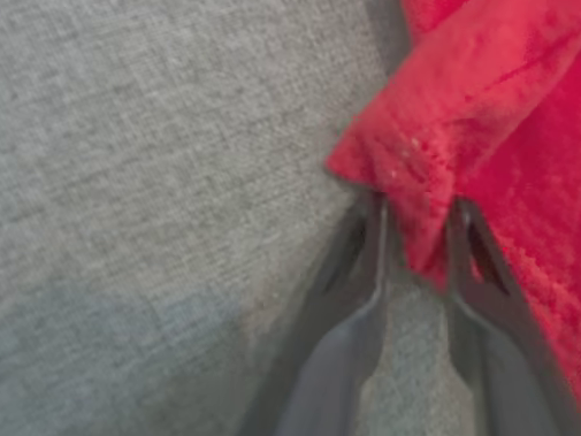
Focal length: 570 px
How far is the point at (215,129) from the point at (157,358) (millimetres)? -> ~36 millimetres
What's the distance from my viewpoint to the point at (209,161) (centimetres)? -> ~9.2 centimetres
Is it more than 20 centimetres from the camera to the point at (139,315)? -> nope
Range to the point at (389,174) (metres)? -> ~0.092 metres
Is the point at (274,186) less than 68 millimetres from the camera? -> nope
